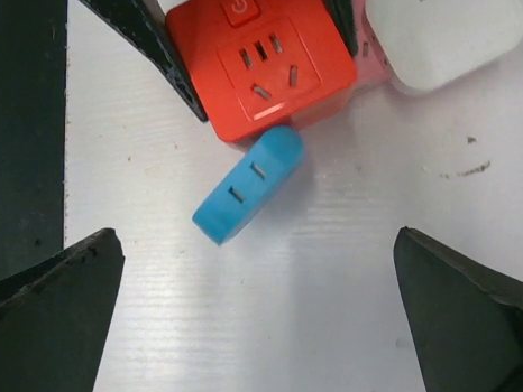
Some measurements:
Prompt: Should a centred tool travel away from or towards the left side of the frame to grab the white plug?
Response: away from

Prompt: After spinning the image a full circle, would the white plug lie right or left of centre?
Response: right

